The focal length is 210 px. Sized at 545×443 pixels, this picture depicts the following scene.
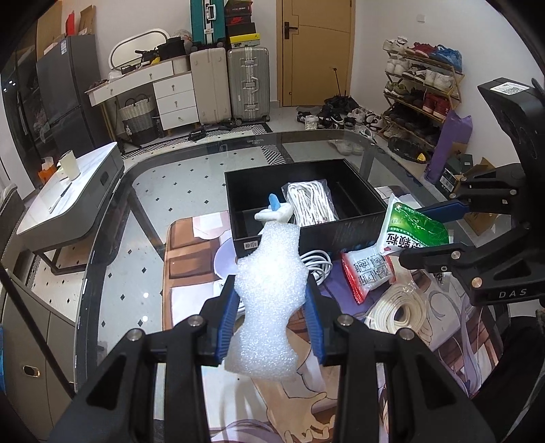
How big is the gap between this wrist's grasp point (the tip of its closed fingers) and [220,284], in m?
0.113

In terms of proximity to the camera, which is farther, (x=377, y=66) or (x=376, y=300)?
(x=377, y=66)

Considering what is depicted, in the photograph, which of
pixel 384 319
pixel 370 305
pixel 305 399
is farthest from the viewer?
pixel 370 305

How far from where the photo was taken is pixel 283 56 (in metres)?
1.662

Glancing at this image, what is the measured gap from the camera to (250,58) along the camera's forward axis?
1.266m

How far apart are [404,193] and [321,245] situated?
0.857 feet

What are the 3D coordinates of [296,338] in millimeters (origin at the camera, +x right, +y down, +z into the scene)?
(25, 112, 188)

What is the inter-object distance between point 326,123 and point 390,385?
1749 millimetres

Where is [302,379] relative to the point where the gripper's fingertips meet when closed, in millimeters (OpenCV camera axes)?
(29, 110, 27)

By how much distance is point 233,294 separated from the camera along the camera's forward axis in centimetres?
10.0

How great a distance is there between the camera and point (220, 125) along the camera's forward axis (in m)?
1.663

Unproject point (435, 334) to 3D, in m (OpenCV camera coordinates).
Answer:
(0.198, 0.130, 0.169)

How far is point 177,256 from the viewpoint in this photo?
0.257 metres

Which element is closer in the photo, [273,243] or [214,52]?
[273,243]

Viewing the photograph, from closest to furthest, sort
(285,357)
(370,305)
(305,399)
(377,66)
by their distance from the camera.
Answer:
(285,357) → (305,399) → (370,305) → (377,66)

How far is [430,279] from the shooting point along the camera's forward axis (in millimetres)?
221

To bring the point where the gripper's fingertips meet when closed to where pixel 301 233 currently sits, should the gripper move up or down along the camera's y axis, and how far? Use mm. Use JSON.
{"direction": "up", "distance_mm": 28}

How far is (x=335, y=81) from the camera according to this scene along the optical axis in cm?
193.9

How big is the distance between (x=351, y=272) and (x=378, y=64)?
7.577 ft

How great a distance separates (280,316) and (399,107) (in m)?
1.988

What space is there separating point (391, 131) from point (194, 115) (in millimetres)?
1755

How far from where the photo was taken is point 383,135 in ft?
5.194

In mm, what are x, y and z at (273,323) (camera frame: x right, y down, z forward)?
(1, 48, 97)

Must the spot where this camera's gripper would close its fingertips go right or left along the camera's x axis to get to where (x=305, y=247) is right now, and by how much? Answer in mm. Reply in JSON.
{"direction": "right", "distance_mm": 35}

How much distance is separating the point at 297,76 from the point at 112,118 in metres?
2.047

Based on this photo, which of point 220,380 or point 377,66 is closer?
point 220,380

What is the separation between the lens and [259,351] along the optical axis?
0.089m
